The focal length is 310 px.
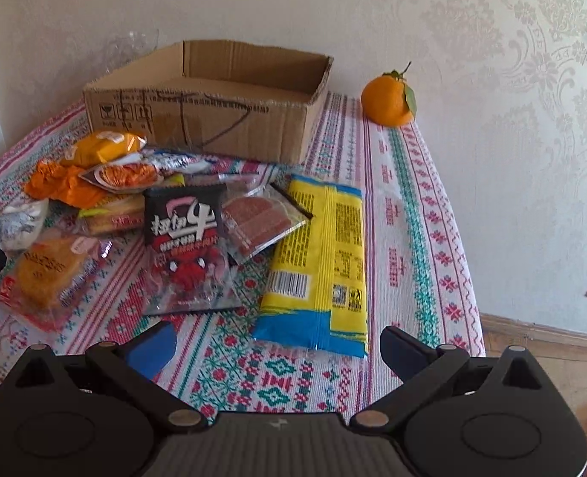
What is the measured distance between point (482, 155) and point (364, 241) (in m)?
0.457

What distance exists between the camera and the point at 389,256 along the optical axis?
0.791 feet

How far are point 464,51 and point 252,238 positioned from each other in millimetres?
498

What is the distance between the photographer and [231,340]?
17.1 cm

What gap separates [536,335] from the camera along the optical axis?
2.756 feet

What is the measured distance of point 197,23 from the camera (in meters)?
0.453

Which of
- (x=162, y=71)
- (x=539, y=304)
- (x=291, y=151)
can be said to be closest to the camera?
(x=291, y=151)

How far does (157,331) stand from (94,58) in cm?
68.9

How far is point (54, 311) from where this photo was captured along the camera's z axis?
14.0 centimetres

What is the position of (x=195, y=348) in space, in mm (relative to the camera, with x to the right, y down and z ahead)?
(-54, 61, 163)

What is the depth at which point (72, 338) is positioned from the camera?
5.83 inches

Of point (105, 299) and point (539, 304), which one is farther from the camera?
point (539, 304)

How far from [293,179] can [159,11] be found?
0.469m

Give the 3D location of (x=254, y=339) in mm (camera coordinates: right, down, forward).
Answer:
(-22, 58, 174)

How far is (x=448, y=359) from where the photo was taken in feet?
0.257

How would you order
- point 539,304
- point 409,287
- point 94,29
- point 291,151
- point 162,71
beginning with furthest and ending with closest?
point 539,304, point 94,29, point 162,71, point 291,151, point 409,287

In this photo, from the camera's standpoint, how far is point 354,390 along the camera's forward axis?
159mm

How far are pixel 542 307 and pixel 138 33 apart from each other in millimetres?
1281

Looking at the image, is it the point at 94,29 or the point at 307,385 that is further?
the point at 94,29

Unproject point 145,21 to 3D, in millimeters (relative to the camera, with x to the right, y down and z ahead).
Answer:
(-274, -419, 448)

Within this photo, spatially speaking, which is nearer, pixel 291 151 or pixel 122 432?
pixel 122 432

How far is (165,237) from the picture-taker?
0.597 feet

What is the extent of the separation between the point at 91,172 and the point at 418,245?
28.3cm
